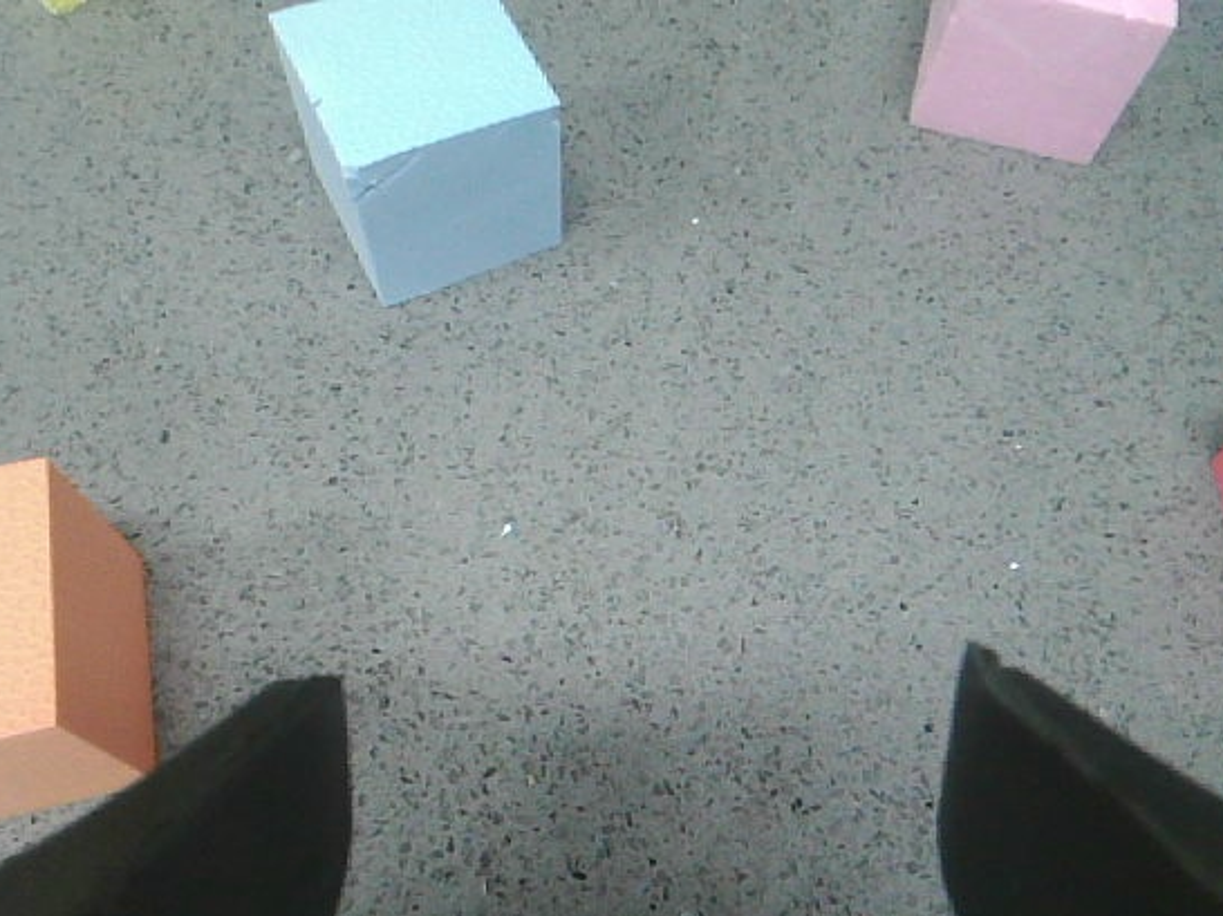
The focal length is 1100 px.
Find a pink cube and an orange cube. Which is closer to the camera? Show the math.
Pink cube: at (1035, 77), depth ≈ 34.7 cm
Orange cube: at (41, 661), depth ≈ 21.9 cm
Depths: 21.9 < 34.7
Answer: orange cube
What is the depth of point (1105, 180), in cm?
37.3
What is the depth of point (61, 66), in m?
0.364
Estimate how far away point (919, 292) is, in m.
0.347
